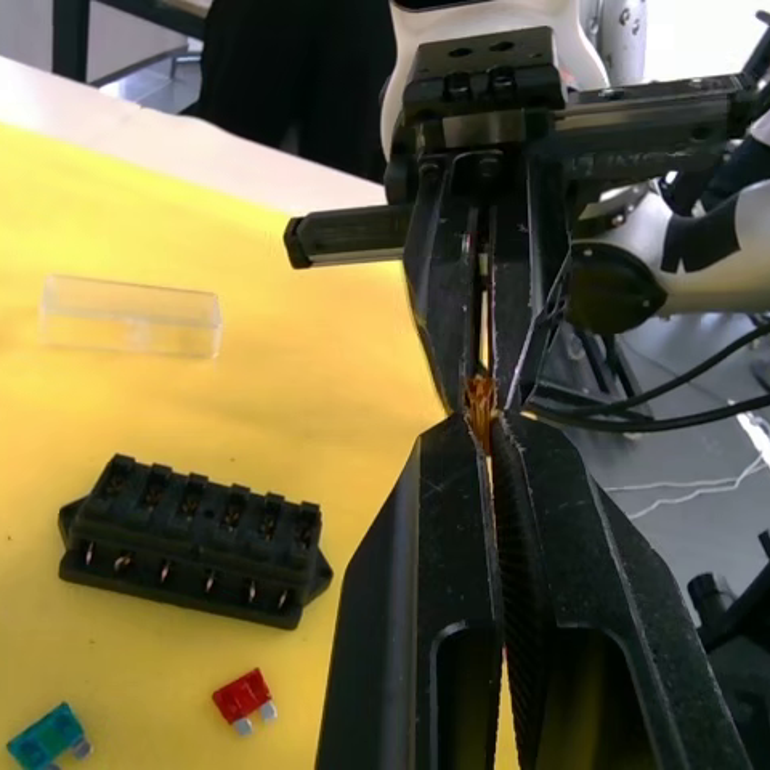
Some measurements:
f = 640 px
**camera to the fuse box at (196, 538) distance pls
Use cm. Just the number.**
23.3

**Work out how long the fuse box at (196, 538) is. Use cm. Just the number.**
10.9

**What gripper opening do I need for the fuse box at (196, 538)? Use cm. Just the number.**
4.7

